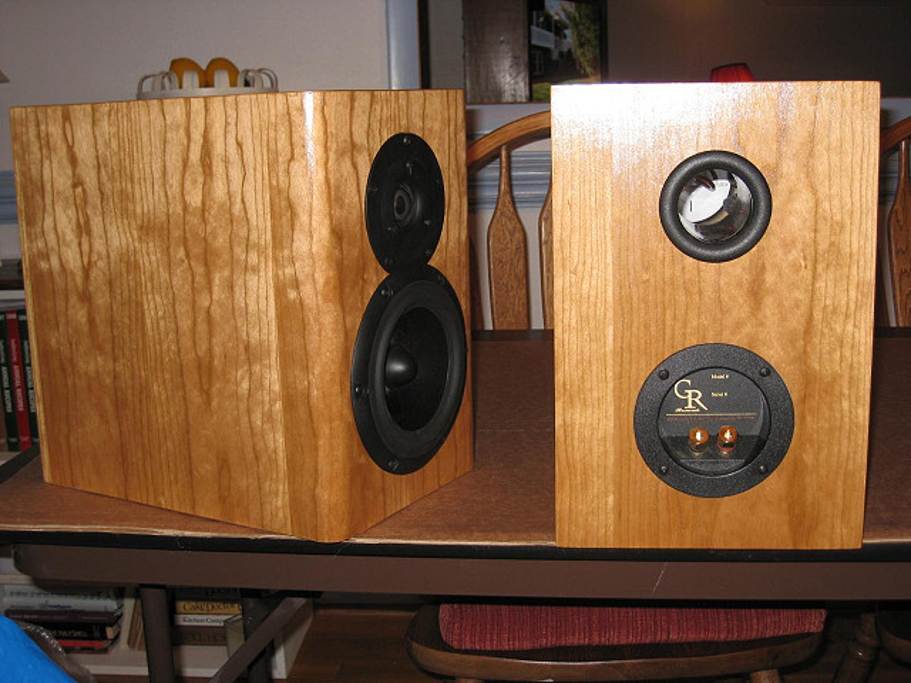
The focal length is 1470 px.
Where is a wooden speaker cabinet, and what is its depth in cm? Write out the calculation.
Pixel: (715, 313)
Edges: (702, 544), (723, 87)
Apparent size = sqrt((723 - 702)**2 + (544 - 87)**2) = 457 px
Real size ~ 35.4 cm
Distance = focal length * real size / apparent size = 1470 * 35.4 / 457 = 113.9 cm
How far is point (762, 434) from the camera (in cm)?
116.5
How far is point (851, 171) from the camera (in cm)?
111.2
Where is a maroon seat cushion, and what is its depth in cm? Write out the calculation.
Pixel: (614, 626)
Edges: (440, 629), (824, 621)
Apparent size = sqrt((824 - 440)**2 + (629 - 621)**2) = 384 px
Real size ~ 38.4 cm
Distance = focal length * real size / apparent size = 1470 * 38.4 / 384 = 147.0 cm
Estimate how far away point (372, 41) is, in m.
2.29
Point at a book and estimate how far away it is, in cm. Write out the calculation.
Pixel: (29, 374)
Edges: (22, 309), (36, 444)
Apparent size = sqrt((36 - 22)**2 + (444 - 309)**2) = 136 px
Real size ~ 19.5 cm
Distance = focal length * real size / apparent size = 1470 * 19.5 / 136 = 210.8 cm
